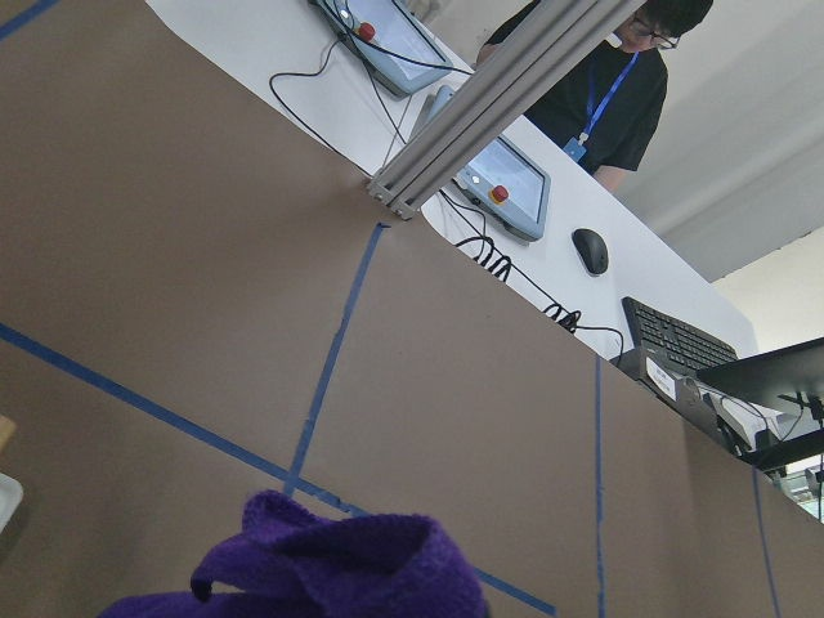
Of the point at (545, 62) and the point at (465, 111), the point at (465, 111) is lower.
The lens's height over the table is 0.464 meters.
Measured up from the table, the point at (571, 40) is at 0.294 meters.
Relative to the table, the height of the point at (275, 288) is 0.000 meters.
